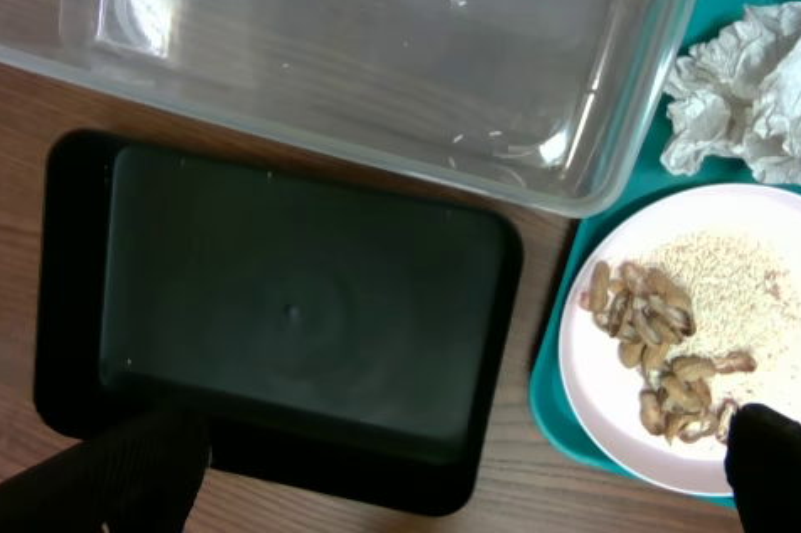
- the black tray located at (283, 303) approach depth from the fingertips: 220 mm
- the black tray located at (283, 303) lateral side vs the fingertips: left
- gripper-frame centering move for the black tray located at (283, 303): 118 mm to the left, 121 mm down
